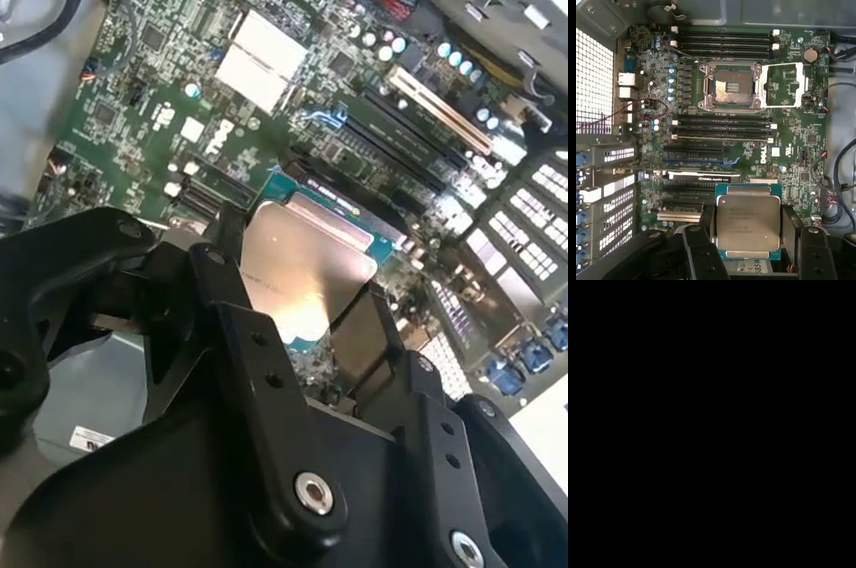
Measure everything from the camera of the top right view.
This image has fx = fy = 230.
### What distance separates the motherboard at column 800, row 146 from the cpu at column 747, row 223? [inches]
8.8 inches.

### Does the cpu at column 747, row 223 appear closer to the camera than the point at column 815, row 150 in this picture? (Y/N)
Y.

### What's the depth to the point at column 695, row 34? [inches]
13.7 inches.

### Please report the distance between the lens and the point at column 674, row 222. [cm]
35.2 centimeters.

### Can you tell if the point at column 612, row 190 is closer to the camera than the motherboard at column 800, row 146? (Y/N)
Y.

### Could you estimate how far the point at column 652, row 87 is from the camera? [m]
0.356 meters.

